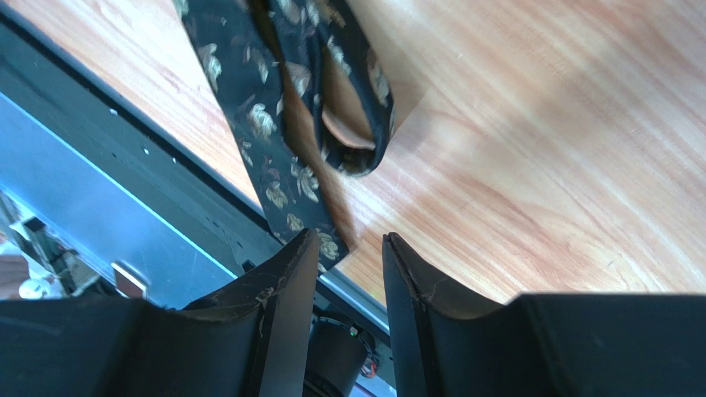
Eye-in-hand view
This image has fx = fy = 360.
Prompt: Along the viewing direction, how far away is the surface at <137, 62> (inches)? A rough figure will do. Answer in a sentence.
Response: The surface at <137, 62> sits about 11 inches away.

Prompt: What's the camera-distance offset of the surface at <651, 92> beyond the surface at <414, 379> (inches)? A rough figure will do. Tell me briefly.
Response: by 3 inches

Prompt: So how far away from us is the surface at <680, 99> in this picture (inches)? A rough figure will do. Tell me briefly.
Response: Looks like 5 inches.

Prompt: If I'm looking through this camera, how far away is the surface at <437, 216> (inches)? A rough figure will do. Tell me briefly.
Response: 9 inches.

Prompt: The surface at <421, 299> and the surface at <566, 254>: which is further from the camera? Answer in a sentence.
Response: The surface at <566, 254> is further.

Prompt: I need the actual distance from the surface at <437, 216> to the surface at <651, 92>, not the on-screen one. (in inches) A rough figure will do. Tell me briefly.
Response: Around 5 inches, point to point.

